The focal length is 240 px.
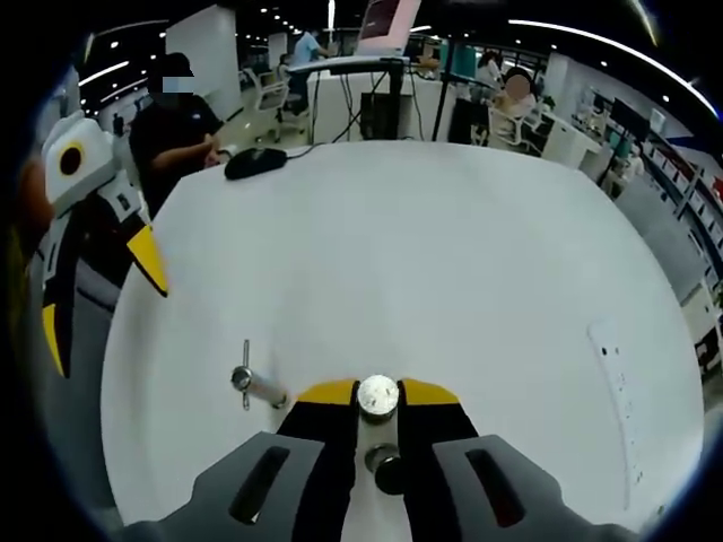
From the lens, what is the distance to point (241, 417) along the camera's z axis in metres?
0.13

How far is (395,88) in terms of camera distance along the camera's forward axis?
1.817 ft

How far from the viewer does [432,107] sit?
145.1 centimetres

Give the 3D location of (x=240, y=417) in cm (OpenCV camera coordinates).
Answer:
(-9.8, 10.5, 13.4)

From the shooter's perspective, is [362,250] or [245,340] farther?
[362,250]

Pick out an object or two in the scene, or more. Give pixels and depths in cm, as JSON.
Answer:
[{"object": "shiny cylindrical metal pin", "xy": [379, 398], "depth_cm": 9.9}]

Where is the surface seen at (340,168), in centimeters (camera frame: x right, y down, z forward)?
(-5.0, -16.3, 34.0)

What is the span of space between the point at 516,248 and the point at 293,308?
259mm

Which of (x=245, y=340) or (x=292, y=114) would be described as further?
(x=292, y=114)

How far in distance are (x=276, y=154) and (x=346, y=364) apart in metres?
0.34

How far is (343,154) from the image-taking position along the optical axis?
1.230ft

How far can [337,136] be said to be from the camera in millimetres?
1561

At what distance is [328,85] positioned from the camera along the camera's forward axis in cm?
124.0

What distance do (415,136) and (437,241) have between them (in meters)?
1.80

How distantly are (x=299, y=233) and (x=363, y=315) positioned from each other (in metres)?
0.12

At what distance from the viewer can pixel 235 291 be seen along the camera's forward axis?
0.20 m

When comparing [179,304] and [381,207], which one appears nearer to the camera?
[179,304]

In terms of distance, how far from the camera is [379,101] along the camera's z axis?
1.74 metres
